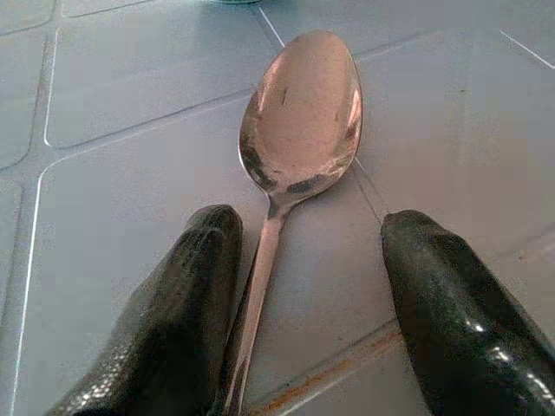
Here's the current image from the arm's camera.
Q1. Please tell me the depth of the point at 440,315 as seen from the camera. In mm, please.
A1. About 66 millimeters.

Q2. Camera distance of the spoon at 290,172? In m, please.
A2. About 0.115 meters.

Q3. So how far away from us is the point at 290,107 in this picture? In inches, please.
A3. About 4.8 inches.

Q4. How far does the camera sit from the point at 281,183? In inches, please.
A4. About 4.5 inches.

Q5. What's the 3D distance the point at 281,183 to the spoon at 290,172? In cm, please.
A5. About 0.5 centimeters.

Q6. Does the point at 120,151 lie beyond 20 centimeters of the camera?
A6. No.

